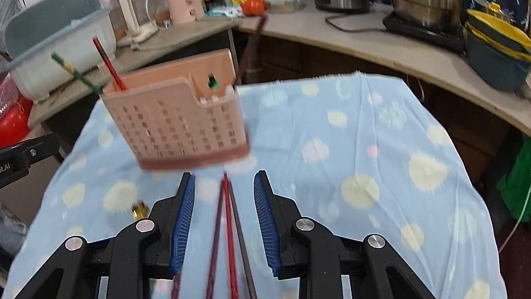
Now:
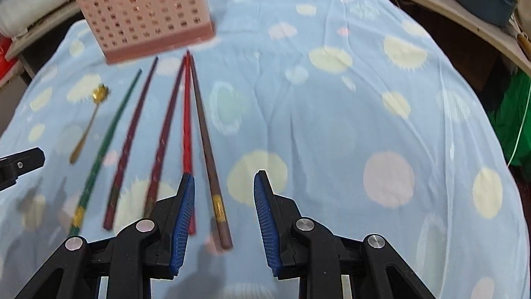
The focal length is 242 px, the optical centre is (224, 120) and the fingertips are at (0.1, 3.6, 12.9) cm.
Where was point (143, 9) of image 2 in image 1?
[179, 129]
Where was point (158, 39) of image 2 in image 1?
[194, 156]
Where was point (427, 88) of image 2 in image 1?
[442, 210]
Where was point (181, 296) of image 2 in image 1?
out of view
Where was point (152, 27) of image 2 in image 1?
[189, 145]
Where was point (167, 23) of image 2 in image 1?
[204, 144]
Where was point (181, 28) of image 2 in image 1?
[217, 148]
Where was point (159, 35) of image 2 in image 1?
[195, 153]
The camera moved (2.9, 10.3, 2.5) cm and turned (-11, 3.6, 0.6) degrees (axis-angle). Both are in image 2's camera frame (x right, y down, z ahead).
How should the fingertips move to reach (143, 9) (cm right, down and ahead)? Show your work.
In image 1: (179, 129)
Lens distortion: too large to triangulate
Depth ≈ 28.9 cm
Right of the camera ≈ -10.9 cm
Down from the camera ≈ -15.1 cm
Offset = (right, down, depth) - fingertips = (-10.9, -15.1, 28.9) - (0.1, 3.6, 12.9) = (-11.0, -18.7, 16.0) cm
Between the fingers? no
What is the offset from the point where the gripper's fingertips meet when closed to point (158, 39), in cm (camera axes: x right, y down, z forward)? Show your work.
In image 1: (194, 156)
Lens distortion: too large to triangulate
Depth ≈ 32.4 cm
Right of the camera ≈ -9.5 cm
Down from the camera ≈ -11.7 cm
Offset = (right, down, depth) - fingertips = (-9.5, -11.7, 32.4) - (0.1, 3.6, 12.9) = (-9.6, -15.3, 19.5) cm
Between the fingers? no
